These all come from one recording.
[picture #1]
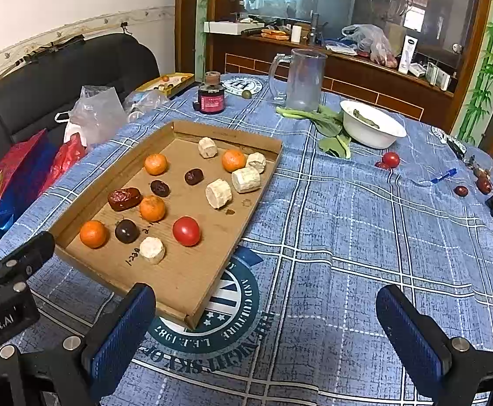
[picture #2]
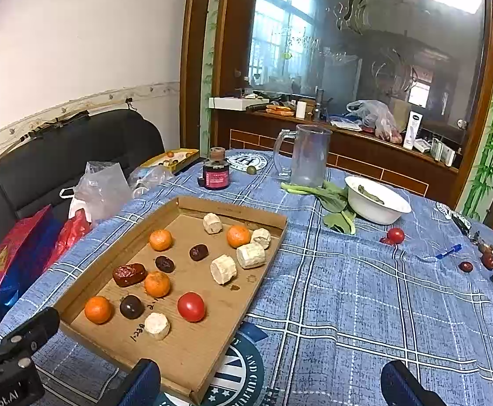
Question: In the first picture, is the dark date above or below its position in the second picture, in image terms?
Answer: above

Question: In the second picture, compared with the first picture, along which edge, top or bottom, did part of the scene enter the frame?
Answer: top

